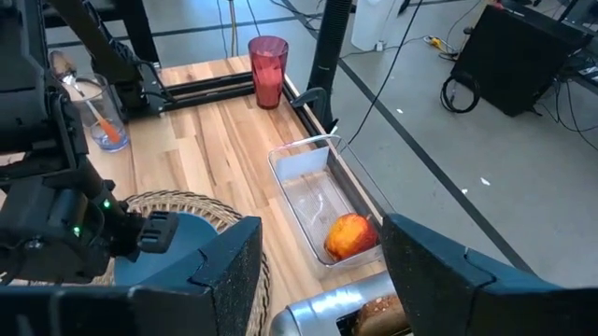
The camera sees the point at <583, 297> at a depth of 0.04 metres.
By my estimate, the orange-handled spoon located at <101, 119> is 0.59 metres from the camera.
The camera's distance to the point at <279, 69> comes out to 0.71 metres.
